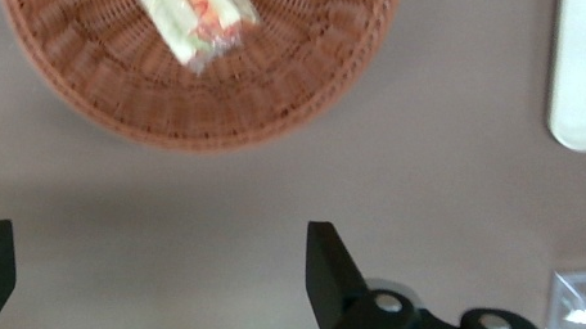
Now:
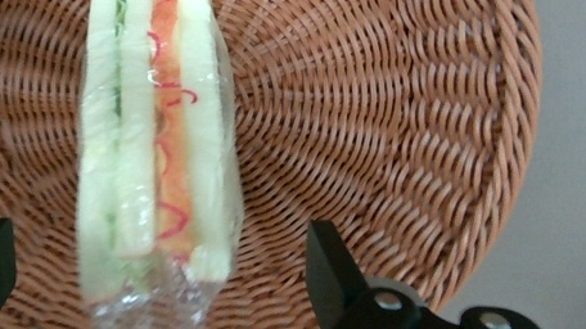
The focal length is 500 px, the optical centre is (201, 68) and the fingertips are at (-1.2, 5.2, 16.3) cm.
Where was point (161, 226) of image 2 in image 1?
[198, 13]
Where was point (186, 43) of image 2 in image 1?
out of view
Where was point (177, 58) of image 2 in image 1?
out of view
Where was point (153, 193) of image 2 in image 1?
[187, 3]
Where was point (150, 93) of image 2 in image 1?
out of view
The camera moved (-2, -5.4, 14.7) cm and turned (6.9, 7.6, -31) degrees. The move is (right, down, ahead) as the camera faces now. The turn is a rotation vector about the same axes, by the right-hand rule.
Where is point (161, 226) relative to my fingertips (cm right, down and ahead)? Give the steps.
Same point in image 1: (198, 13)
Lens distortion: small
Without the rotation = (198, 13) rotated by (-6.9, -7.6, 31) degrees = (148, 59)
Parallax in y = 59 - 226 = -167 px
Pixels from centre = 59 - 68 = -9 px
Depth = (focal length · move down - pixels from centre · move ahead) / parallax = (500 · (-5.4) - (-9) · 14.7) / (-167) = (-2700 - (-132.3)) / (-167) = -2567.7 / (-167) = 15.4 cm
Right of the camera = (x - centre x) · depth / focal length = (161 - 201) · 15.4 / 500 = -1.2 cm
Down from the camera = (y - centre y) · depth / focal length = (226 - 68) · 15.4 / 500 = 4.9 cm
From the fingertips = (right, down, depth) - fingertips = (-1.2, 4.9, 15.4) - (-1.2, 5.2, 16.3) = (0.0, -0.3, -0.9) cm
Between the fingers? yes
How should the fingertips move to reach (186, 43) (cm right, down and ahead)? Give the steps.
Same point in image 1: out of view, so can't triangulate
Depth ≈ 18.4 cm
Right of the camera = (x - centre x) · depth / focal length = (186 - 201) · 18.4 / 500 = -0.6 cm
Down from the camera = (y - centre y) · depth / focal length = (43 - 68) · 18.4 / 500 = -0.9 cm
From the fingertips = (right, down, depth) - fingertips = (-0.6, -0.9, 18.4) - (-1.2, 5.2, 16.3) = (0.6, -6.1, 2.1) cm
Between the fingers? no
